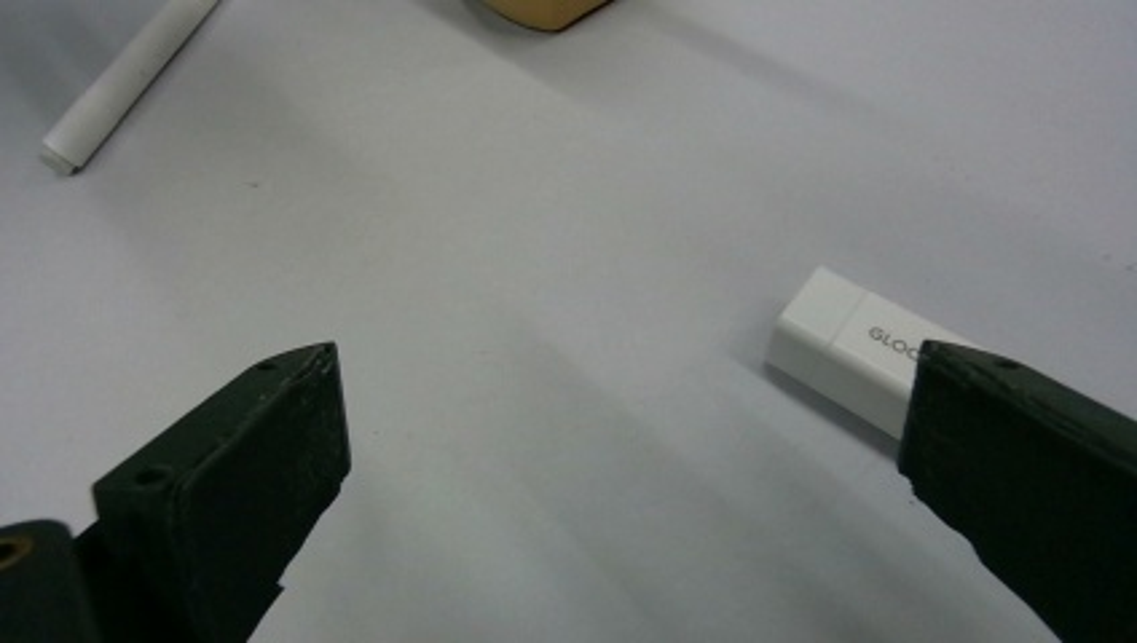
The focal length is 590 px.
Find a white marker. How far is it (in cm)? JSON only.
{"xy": [127, 81], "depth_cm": 21.8}
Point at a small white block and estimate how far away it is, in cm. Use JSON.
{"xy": [846, 346], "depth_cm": 11.9}
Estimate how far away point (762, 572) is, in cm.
11.8
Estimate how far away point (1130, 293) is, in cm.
13.7
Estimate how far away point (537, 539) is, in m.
0.13
